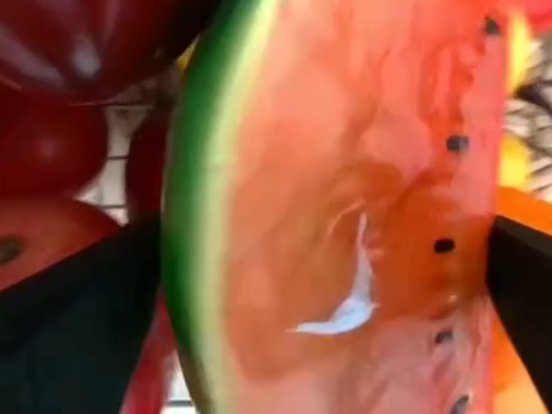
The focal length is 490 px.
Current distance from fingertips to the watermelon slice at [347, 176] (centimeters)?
roughly 3.8 cm
